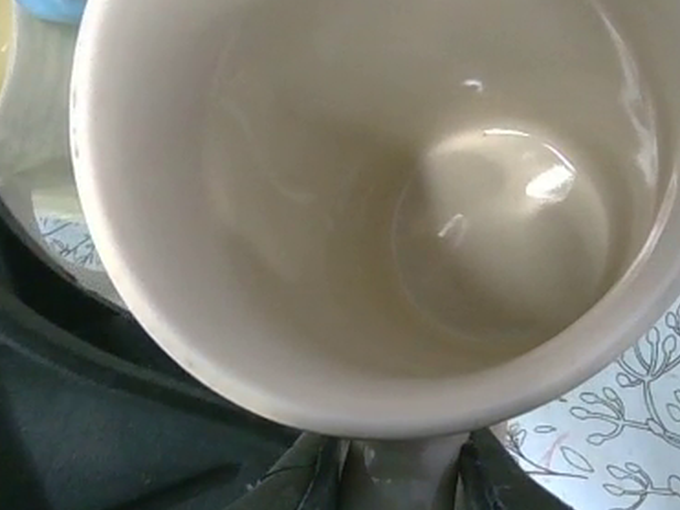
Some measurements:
How do the spot at (285, 499) and the spot at (519, 79) compare, which is closer to the camera? the spot at (285, 499)
From where this photo was taken, how far away is the spot at (658, 479) in centimetres? 22.1 centimetres
At what distance from the camera does the spot at (673, 112) appear in centimetres? 11.5 centimetres
What's the distance to the spot at (52, 433) from the camera position in centimetres? 14.3 centimetres
For this image, determine the depth of the spot at (171, 505). Answer in centimetres. 14.6 centimetres
Distance of the spot at (325, 292) from the lens in centimetres? 14.4 centimetres
